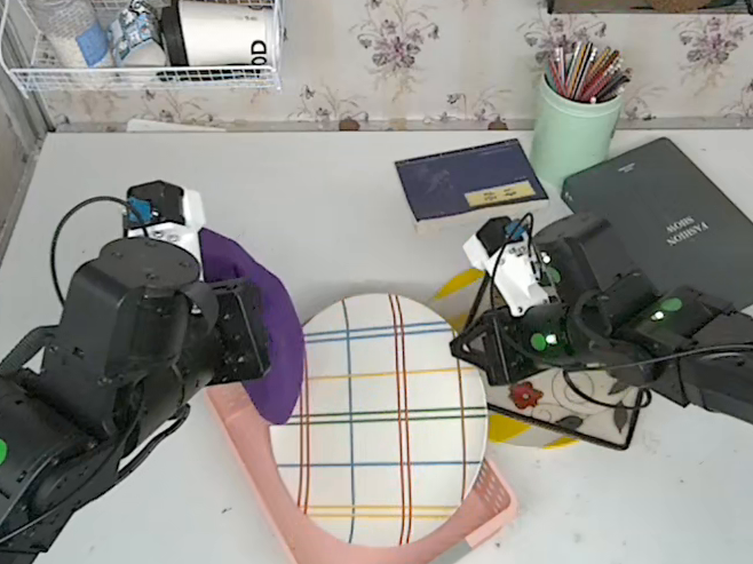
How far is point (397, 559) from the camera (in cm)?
81.9
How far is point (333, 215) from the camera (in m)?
1.14
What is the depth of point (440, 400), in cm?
84.1
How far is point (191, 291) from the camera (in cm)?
46.9
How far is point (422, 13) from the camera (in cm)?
114.4
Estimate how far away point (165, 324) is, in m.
0.47
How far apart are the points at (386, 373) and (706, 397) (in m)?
0.36
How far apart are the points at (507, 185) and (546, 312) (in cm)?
42.4
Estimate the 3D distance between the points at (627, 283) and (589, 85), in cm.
49.4
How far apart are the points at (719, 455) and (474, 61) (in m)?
0.60
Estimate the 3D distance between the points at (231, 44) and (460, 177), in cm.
37.7
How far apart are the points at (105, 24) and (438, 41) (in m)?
0.44
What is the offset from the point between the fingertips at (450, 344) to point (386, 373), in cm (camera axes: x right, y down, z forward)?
-6.5, 3.4, 2.9
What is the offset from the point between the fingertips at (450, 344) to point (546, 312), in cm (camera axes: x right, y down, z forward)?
8.0, -4.5, -9.9
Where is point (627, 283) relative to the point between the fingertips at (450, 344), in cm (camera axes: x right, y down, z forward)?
13.3, -7.8, -16.7
